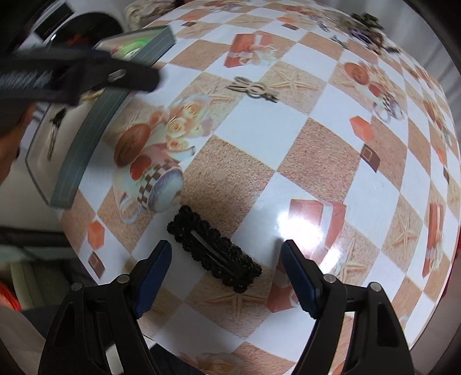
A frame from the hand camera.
gripper opening for the black beaded hair clip (millimetres): 28
the tray range from camera (millimetres): 150
camera-to-black beaded hair clip distance (millimetres): 131
